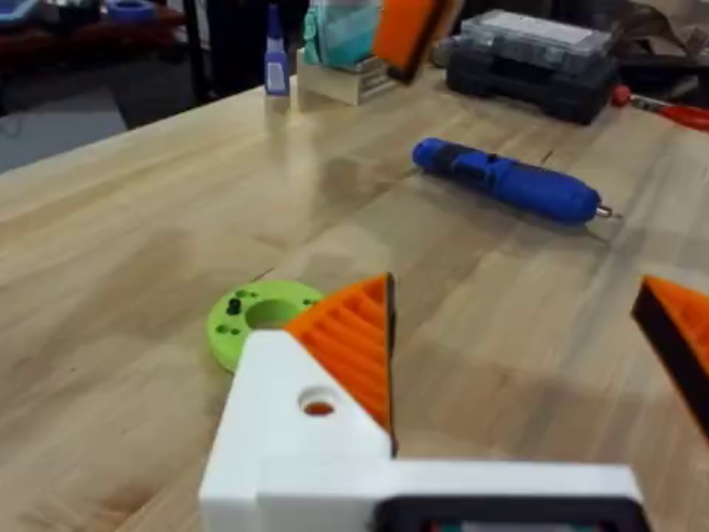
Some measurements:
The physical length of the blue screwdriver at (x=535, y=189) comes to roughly 8.7 inches.
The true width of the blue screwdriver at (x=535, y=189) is 1.7 inches.
